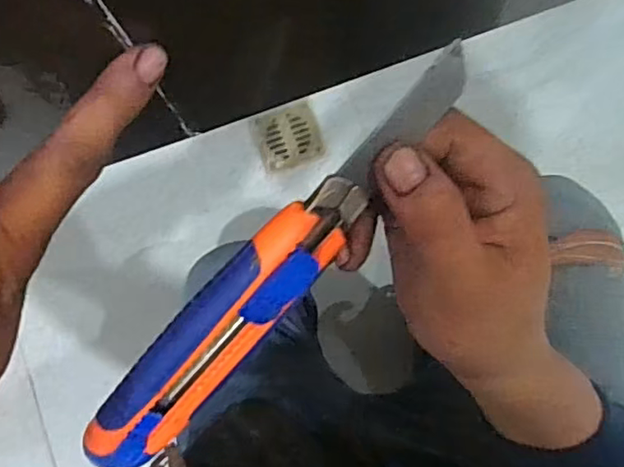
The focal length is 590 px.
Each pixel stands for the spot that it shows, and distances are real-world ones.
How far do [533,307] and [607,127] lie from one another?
798mm

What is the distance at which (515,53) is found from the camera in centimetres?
95.9

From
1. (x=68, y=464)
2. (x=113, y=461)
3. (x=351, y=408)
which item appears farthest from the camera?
(x=68, y=464)

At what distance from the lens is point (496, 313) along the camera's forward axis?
22.8 cm

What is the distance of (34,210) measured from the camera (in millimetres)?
193

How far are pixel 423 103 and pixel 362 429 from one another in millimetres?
361

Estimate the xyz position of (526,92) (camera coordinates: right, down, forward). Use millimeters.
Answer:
(351, -230, 965)

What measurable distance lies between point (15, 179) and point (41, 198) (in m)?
0.012

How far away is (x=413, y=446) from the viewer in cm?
47.0

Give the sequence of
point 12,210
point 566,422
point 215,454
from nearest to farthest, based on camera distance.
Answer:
point 12,210 < point 566,422 < point 215,454

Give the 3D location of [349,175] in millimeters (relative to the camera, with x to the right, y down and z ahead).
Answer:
(13, -20, 205)

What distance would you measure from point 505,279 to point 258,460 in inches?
9.82

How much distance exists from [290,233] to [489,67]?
2.881ft

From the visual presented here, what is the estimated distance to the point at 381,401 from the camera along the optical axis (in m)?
0.523

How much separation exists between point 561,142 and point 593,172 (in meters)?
0.068

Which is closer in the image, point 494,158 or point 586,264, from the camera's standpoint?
point 494,158

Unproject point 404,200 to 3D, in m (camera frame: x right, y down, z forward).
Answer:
(0.032, -0.011, 0.202)

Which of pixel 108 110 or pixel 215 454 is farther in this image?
pixel 215 454

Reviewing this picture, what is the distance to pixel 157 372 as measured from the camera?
0.221m

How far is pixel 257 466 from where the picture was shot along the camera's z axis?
0.393 meters

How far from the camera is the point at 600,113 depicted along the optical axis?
0.928m

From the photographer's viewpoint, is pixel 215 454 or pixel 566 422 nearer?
pixel 566 422

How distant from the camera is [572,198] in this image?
423 mm
